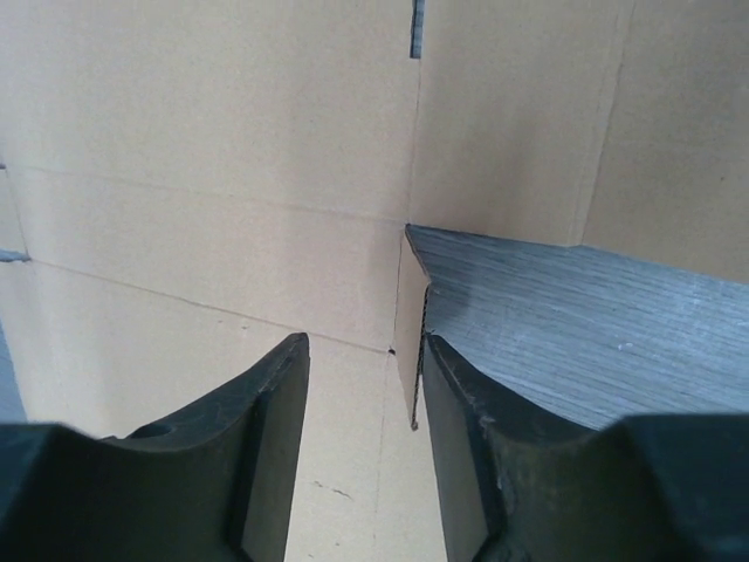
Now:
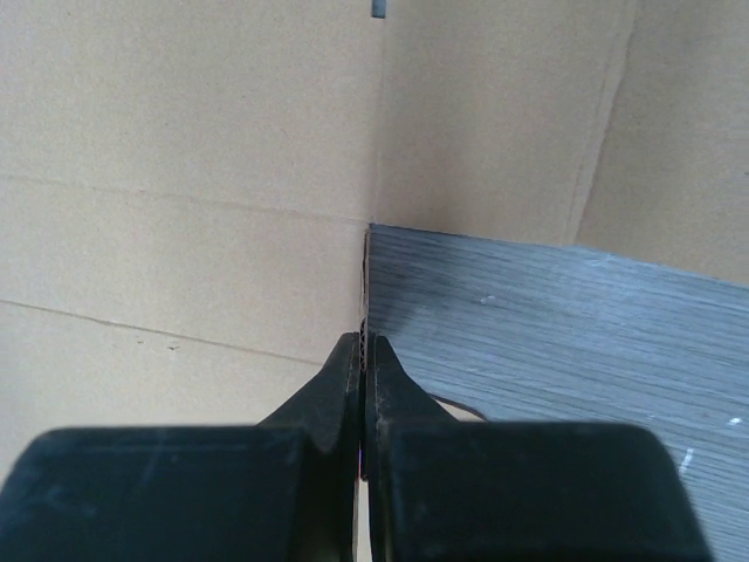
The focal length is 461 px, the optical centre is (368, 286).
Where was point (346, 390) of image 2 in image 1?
on the gripper
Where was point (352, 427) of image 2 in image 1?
on the gripper
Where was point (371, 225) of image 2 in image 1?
moved
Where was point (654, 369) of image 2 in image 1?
out of view
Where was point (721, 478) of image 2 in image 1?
out of view
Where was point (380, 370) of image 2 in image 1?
on the gripper
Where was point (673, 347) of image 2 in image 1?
out of view
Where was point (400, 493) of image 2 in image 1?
on the gripper
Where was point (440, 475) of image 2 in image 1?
on the gripper
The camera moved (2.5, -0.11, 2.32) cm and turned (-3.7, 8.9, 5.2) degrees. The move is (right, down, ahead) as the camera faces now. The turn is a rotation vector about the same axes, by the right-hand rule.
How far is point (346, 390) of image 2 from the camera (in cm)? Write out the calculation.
Match in image 1: it moves with the camera, so can't triangulate
Depth ≈ 9.6 cm
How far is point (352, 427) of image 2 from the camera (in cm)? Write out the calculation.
Match in image 1: it moves with the camera, so can't triangulate
Depth ≈ 7.5 cm
